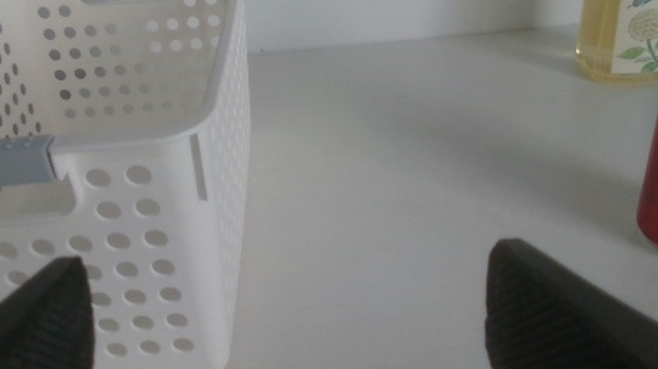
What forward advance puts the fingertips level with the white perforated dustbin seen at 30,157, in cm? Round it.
approx. 11 cm

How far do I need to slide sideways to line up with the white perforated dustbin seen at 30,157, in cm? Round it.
left 9 cm

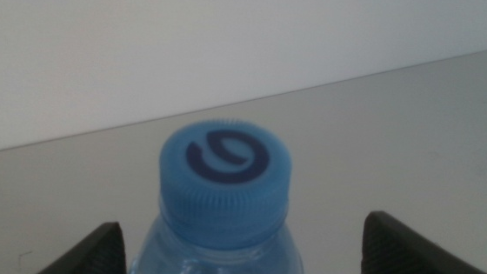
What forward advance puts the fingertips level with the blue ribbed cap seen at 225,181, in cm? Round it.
approx. 19 cm

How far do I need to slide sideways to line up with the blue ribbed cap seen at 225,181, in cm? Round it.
left 1 cm

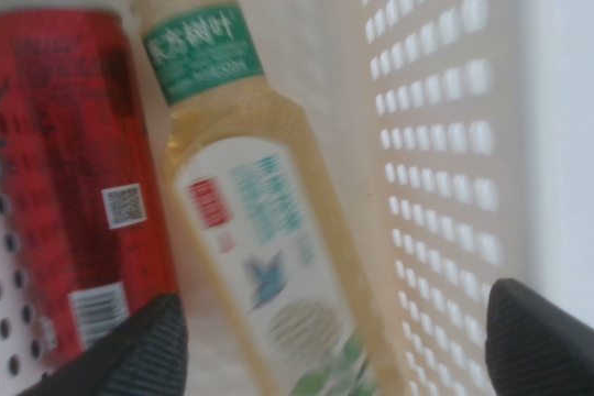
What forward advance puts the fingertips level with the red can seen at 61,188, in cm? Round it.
approx. 7 cm

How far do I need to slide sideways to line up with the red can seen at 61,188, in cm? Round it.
left 10 cm

